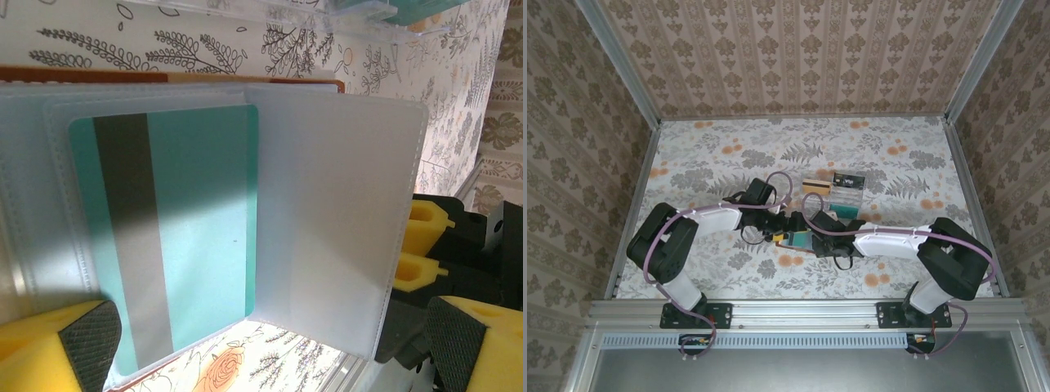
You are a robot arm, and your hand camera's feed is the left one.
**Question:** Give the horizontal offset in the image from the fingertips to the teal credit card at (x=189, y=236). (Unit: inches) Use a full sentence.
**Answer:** Centering the tool tip on the teal credit card at (x=189, y=236) calls for a sideways translation of 1.0 inches to the left.

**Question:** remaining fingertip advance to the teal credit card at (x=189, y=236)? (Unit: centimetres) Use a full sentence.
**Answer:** Along the tool axis, the teal credit card at (x=189, y=236) sits beyond the tool tip by 1.6 centimetres.

